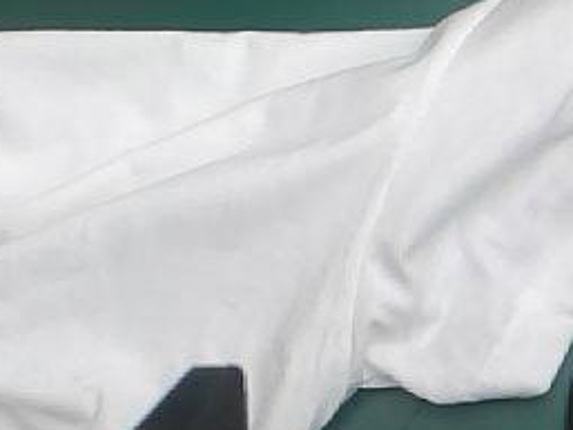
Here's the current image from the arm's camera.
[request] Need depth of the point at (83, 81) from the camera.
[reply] Depth: 43.7 centimetres.
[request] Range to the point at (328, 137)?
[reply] I'd say 41.3 centimetres.
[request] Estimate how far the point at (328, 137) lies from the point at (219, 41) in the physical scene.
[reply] I'd say 6.0 centimetres.
